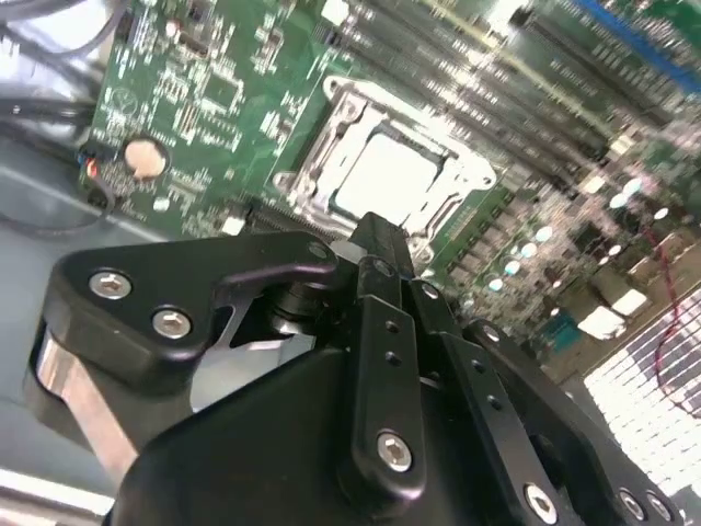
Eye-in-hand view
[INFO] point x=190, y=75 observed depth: 21 cm
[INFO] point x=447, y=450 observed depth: 8 cm
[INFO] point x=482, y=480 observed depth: 7 cm
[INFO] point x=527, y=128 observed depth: 22 cm
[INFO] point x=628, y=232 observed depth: 24 cm
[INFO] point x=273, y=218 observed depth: 24 cm
